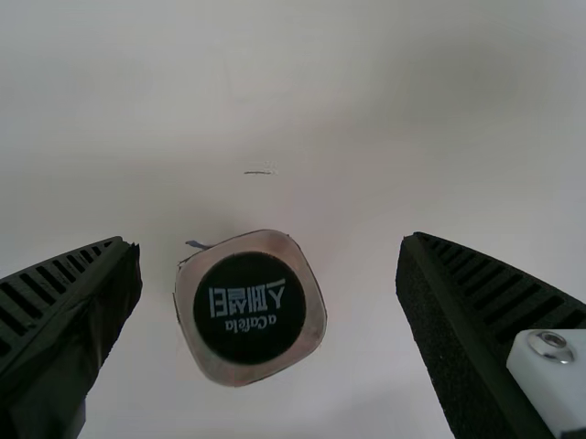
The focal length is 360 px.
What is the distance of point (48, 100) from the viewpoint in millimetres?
297

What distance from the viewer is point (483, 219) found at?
31.5 centimetres

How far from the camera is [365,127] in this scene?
32.3 cm

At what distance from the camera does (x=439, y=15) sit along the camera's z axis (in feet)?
1.18

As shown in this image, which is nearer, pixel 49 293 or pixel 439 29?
pixel 49 293

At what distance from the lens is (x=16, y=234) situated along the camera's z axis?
272 millimetres

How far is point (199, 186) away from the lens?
295 millimetres

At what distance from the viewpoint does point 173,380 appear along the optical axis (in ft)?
0.86

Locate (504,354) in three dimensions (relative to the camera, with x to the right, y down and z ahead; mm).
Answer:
(42, 28, 70)

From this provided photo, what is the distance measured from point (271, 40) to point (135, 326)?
27.4cm

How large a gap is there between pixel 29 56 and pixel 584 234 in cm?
51.6

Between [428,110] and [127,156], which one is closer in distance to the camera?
[127,156]

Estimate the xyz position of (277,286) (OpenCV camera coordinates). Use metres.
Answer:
(-0.005, 0.025, 0.124)

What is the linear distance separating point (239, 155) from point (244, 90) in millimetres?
62

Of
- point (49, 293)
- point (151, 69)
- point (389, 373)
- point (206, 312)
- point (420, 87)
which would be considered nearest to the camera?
point (49, 293)

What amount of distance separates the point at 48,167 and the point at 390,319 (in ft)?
0.99

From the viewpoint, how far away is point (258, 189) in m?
0.30

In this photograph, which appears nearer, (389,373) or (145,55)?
(389,373)

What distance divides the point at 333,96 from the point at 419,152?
9.3cm

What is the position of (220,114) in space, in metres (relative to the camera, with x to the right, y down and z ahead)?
(-0.063, -0.086, 0.311)

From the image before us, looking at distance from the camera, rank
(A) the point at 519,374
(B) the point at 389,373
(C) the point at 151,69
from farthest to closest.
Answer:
(C) the point at 151,69, (B) the point at 389,373, (A) the point at 519,374

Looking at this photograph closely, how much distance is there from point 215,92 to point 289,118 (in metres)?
0.07

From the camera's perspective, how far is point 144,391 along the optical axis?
258 millimetres
